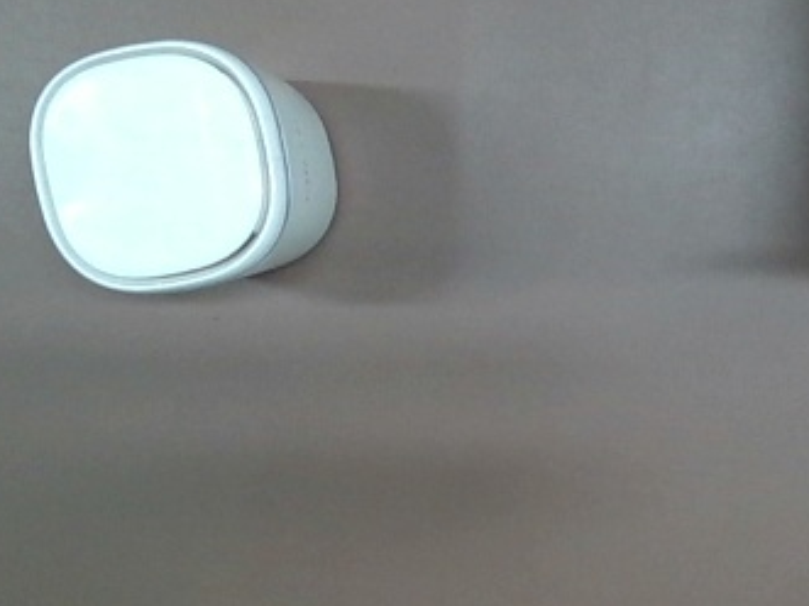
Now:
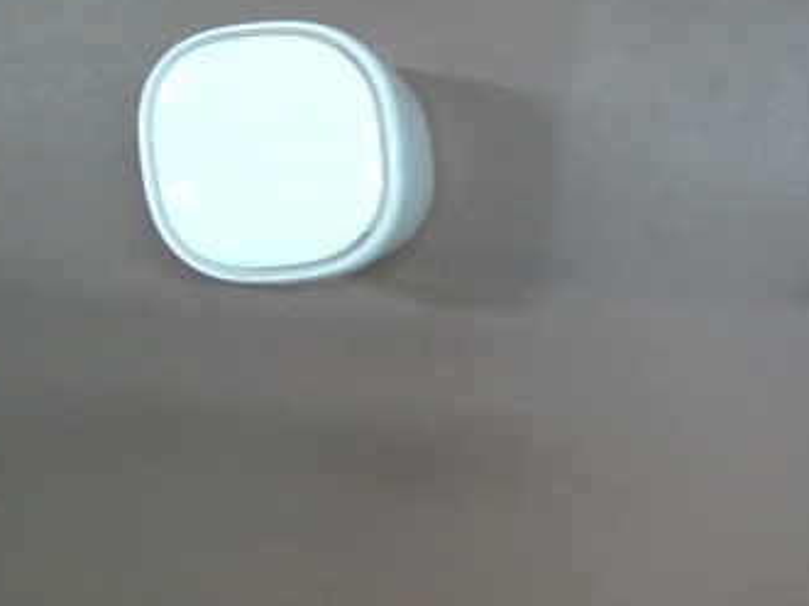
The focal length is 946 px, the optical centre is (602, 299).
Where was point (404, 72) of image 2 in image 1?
[297, 82]
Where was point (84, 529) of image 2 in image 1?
[35, 547]
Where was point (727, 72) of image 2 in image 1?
[609, 56]
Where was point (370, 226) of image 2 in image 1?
[255, 228]
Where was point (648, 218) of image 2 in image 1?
[547, 204]
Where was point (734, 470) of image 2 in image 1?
[653, 441]
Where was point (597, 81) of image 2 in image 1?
[485, 76]
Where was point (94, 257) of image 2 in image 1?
[22, 285]
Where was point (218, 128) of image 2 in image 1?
[106, 147]
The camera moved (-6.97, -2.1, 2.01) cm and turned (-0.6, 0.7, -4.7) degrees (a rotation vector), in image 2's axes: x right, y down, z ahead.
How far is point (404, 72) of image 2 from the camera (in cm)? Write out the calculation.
Match in image 1: (297, 82)
Lens distortion: small
Corrected for the turn = (297, 82) rotated by (0.6, -0.7, 4.7) degrees = (303, 46)
Disparity in x = 303 - 404 = -101 px
Pixels from centre = 303 - 602 = -299 px
Depth = (focal length * move right - pixels from centre * move ahead) / disparity = (946 * (-6.97) - (-299) * 2.01) / (-101) = (-6593.62 - (-600.99)) / (-101) = -5992.63 / (-101) = 59.3 cm
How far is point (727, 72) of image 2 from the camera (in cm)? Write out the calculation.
Match in image 1: (609, 56)
Lens distortion: small
Corrected for the turn = (609, 56) rotated by (0.6, -0.7, 4.7) degrees = (618, 46)
Disparity in x = 618 - 727 = -109 px
Pixels from centre = 618 - 602 = 16 px
Depth = (focal length * move right - pixels from centre * move ahead) / disparity = (946 * (-6.97) - 16 * 2.01) / (-109) = (-6593.62 - 32.16) / (-109) = -6625.78 / (-109) = 60.8 cm
